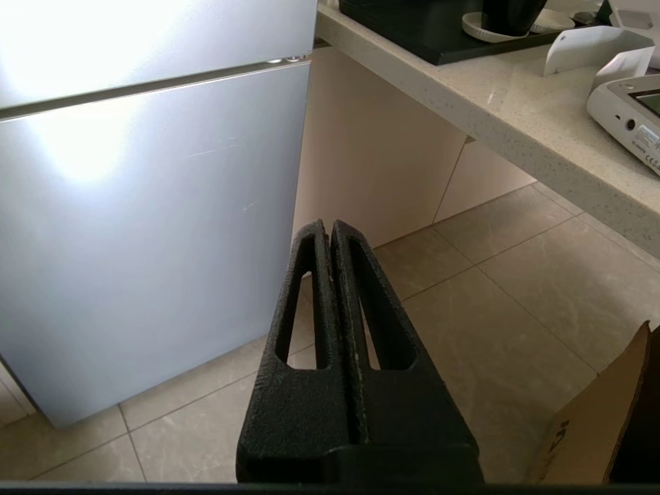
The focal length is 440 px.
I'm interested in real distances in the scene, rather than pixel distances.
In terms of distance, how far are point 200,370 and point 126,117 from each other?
780mm

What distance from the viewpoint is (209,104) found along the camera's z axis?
27.11 inches

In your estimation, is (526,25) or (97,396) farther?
(97,396)

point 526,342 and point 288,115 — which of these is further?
point 526,342

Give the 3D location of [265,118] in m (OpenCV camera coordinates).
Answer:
(-0.115, -0.225, 0.772)

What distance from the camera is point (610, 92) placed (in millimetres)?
551

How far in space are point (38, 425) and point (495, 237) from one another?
160.9cm

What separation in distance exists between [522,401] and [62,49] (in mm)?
1344

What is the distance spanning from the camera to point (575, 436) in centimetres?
104.0

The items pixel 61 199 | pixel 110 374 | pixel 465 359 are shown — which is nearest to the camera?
pixel 61 199

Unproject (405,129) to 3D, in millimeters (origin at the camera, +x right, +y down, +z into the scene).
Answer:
(189, -304, 1172)

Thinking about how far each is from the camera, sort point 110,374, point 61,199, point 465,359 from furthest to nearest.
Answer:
1. point 465,359
2. point 110,374
3. point 61,199

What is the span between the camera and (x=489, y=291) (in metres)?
1.569

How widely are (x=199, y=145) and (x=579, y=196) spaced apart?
1.789 feet

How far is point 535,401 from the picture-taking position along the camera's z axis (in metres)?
1.303

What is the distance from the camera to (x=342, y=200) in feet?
3.953

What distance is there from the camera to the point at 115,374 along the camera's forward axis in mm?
978

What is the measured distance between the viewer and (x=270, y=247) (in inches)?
39.90

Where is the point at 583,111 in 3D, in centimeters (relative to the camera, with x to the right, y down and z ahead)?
(32.5, -17.5, 60.4)

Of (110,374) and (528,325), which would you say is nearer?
(110,374)

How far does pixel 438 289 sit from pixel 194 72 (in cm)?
112.8

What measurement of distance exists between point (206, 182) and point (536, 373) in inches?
44.31

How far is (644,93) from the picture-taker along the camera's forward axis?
0.547m
